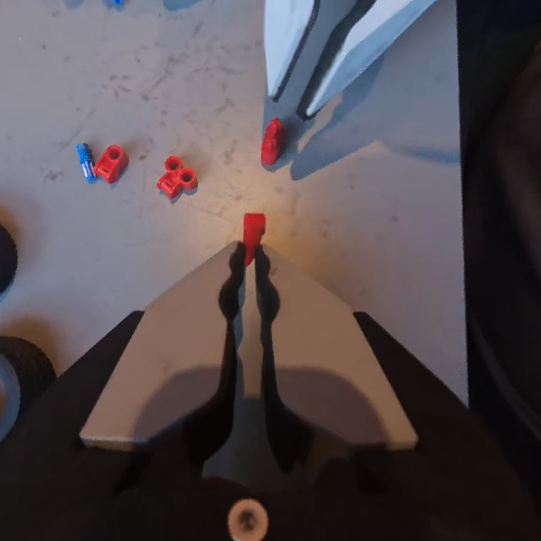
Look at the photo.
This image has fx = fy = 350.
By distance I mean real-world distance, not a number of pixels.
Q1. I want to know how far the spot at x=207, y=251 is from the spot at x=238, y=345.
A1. Approximately 4.4 centimetres.

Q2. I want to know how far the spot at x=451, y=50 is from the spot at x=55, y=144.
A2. Approximately 18.9 centimetres.

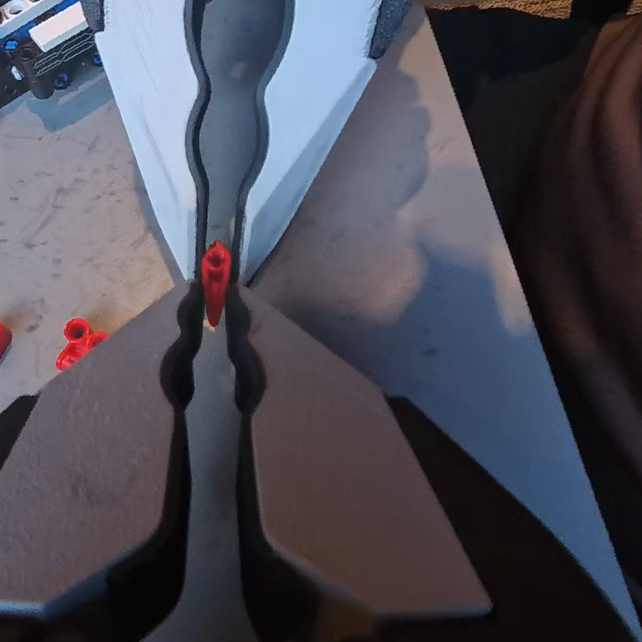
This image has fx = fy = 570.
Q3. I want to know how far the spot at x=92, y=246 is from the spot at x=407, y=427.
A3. Approximately 12.3 centimetres.

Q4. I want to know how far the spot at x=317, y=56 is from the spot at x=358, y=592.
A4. Approximately 11.3 centimetres.

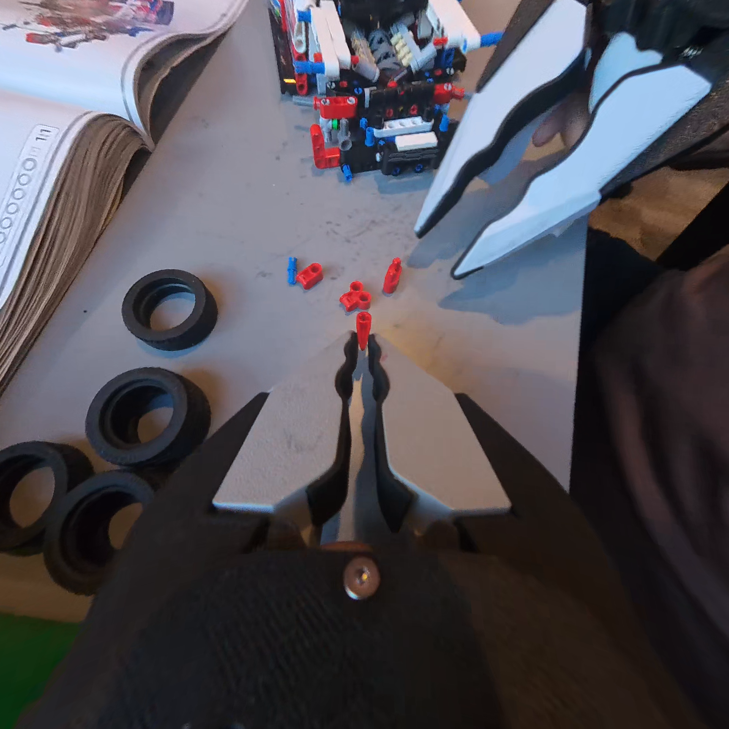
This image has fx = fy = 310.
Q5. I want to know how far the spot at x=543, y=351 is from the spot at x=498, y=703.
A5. Approximately 16.4 centimetres.

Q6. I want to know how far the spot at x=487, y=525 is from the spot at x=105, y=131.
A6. Approximately 26.3 centimetres.

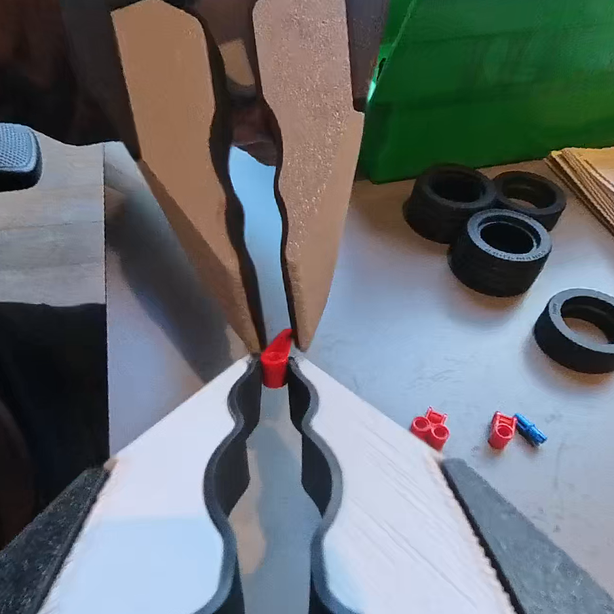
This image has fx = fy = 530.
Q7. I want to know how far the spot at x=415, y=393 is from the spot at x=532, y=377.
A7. Approximately 5.6 centimetres.

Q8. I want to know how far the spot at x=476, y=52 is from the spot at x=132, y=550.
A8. Approximately 29.5 centimetres.

